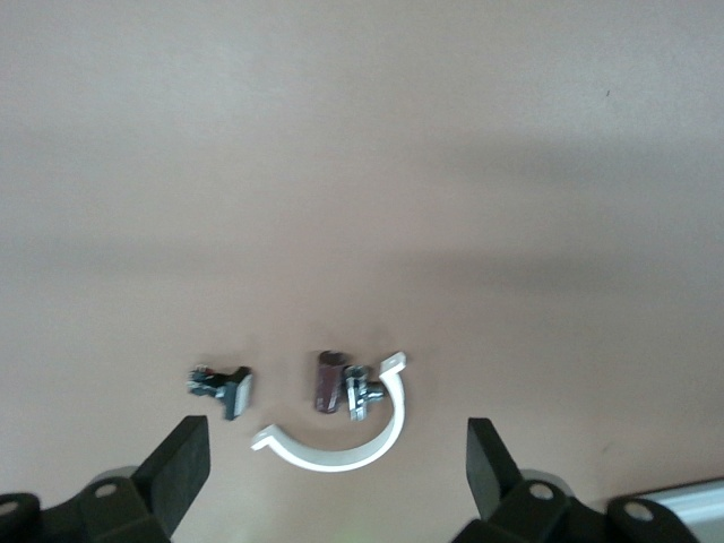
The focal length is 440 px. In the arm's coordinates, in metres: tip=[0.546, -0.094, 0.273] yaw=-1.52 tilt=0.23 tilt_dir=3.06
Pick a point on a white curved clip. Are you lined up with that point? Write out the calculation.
White curved clip: at (300, 455)
Where the gripper would land: (362, 253)
Offset right in the image ≈ -0.075 m
Offset up in the image ≈ -0.235 m
Image right, in the arm's axes = (cos(yaw), sin(yaw)) = (cos(-1.52), sin(-1.52)) = (0.051, -0.999)
Image up, in the arm's axes = (-sin(yaw), cos(yaw)) = (0.999, 0.051)
Move = offset right × image right + offset up × image up = -0.075 × (0.051, -0.999) + (-0.235) × (0.999, 0.051) = (-0.239, 0.063) m
Goal = tip + move = (0.546, -0.094) + (-0.239, 0.063) = (0.307, -0.031) m
Distance to move = √((-0.239)² + 0.063²) = 0.247 m
Lined up (within 0.02 m)? 0.247 ≥ 0.02, so no
